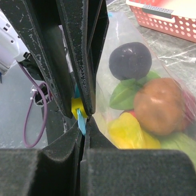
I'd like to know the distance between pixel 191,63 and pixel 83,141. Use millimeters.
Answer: 365
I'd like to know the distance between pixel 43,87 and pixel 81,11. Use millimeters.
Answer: 475
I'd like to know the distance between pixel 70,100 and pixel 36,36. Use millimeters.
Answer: 43
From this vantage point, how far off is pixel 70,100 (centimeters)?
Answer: 11.4
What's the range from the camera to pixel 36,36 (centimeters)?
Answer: 9.2
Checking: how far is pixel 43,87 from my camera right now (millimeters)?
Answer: 535
